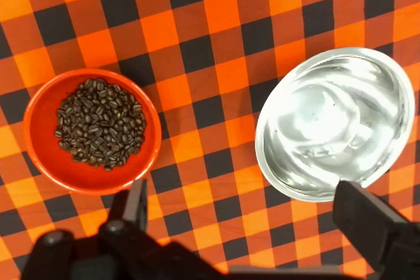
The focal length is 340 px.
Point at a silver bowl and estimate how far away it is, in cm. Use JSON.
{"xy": [335, 125], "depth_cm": 48.5}
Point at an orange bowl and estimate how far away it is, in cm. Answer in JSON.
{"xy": [43, 135], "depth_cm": 43.5}
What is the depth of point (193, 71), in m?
0.45
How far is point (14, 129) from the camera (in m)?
0.46
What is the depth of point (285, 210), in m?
0.55
